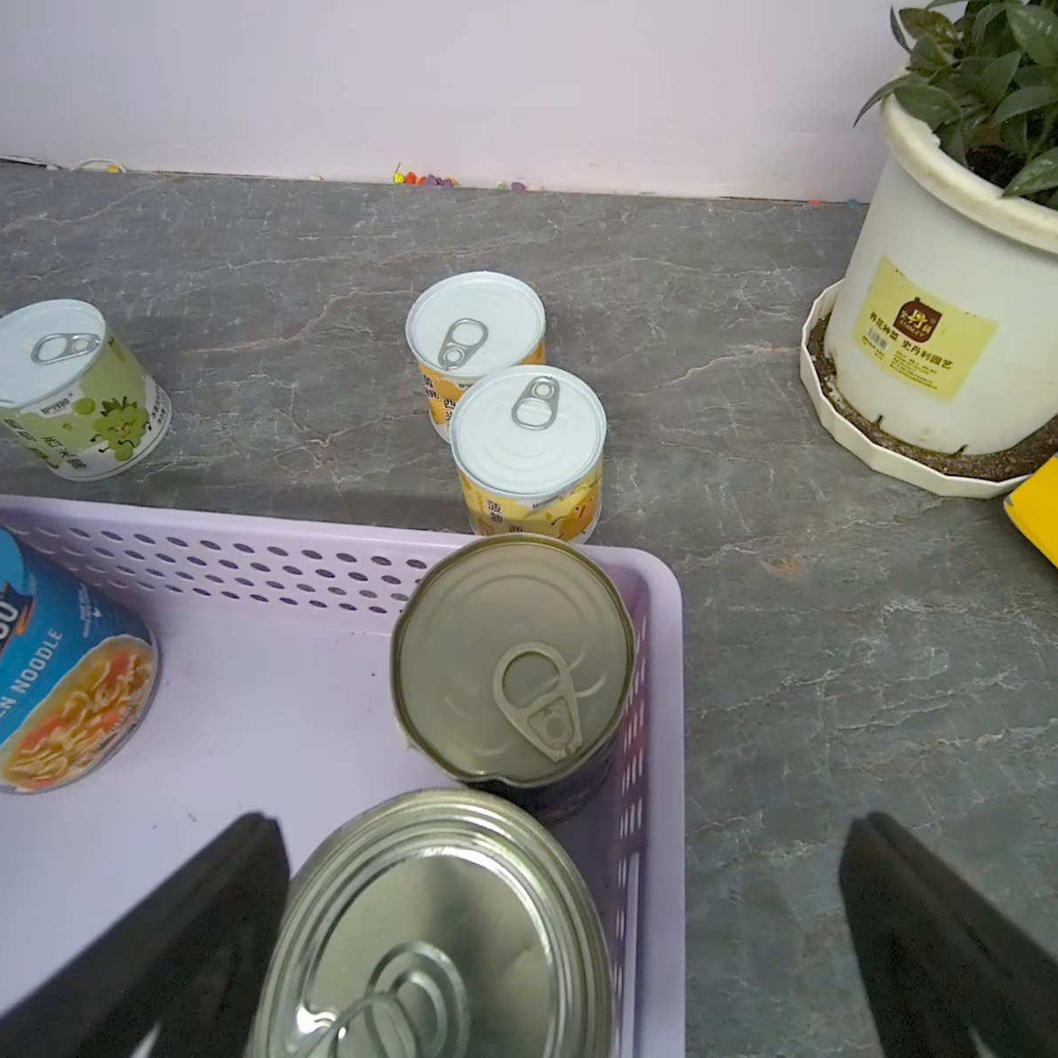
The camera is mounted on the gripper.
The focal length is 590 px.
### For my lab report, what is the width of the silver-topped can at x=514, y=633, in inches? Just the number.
2.9

